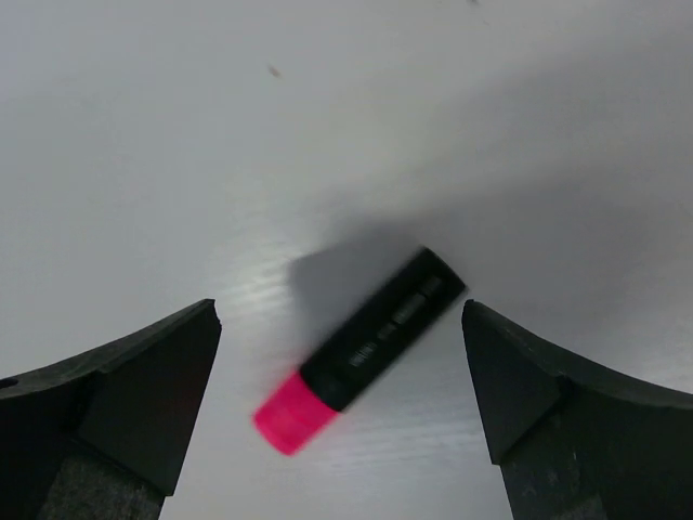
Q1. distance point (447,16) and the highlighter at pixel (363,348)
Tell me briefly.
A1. Roughly 0.131 m in a straight line.

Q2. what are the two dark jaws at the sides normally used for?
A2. gripping and picking things up

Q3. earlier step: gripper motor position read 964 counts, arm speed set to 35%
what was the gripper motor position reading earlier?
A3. it read 964 counts.

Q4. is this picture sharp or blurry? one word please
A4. blurry

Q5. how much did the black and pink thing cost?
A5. i can't tell its price from a photo.

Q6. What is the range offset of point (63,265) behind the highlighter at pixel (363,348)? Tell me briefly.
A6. Close to 0.042 m.

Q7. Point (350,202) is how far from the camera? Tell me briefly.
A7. 0.175 m from the camera.

